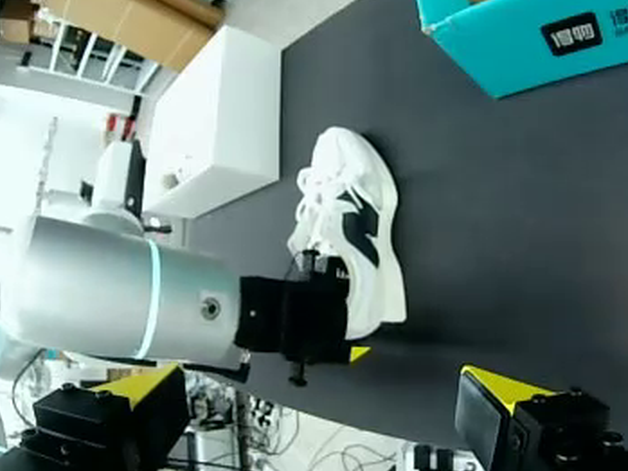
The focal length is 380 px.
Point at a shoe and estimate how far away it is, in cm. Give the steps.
Location: (349, 229)
Opposite edges: (289, 237), (392, 230)
Size in the image = sqrt((392 - 289)^2 + (237 - 230)^2) = 103 px
True size: about 13.0 cm
Distance from the camera = focal length * true size / size in the image = 380 * 13.0 / 103 = 48.0 cm
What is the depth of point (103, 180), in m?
1.641
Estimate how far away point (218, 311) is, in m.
0.283
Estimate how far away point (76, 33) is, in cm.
353.3
